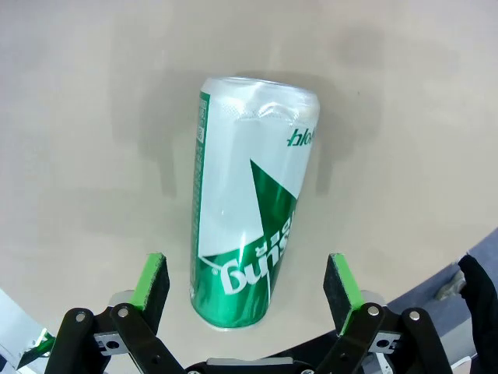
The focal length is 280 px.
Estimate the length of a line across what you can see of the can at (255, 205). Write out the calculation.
Physical size ≈ 4.7 cm
Endpoints: (193, 196), (294, 212)
Apparent size = √((294 - 193)² + (212 - 196)²) = 102 px
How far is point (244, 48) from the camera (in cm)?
13.4
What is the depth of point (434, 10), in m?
0.118
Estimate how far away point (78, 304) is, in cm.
22.7
